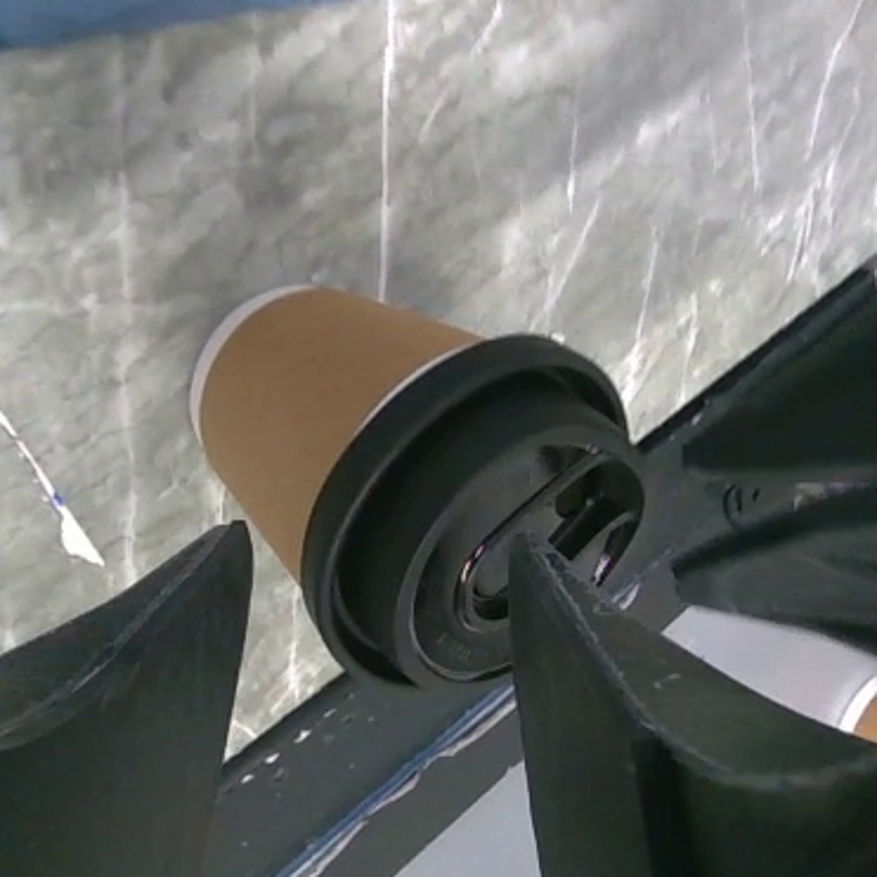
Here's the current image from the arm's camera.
Distance from the fingertips to the brown paper cup at pixel [299, 369]: 77 millimetres.
Distance from the fingertips to the black lid: 41 millimetres.
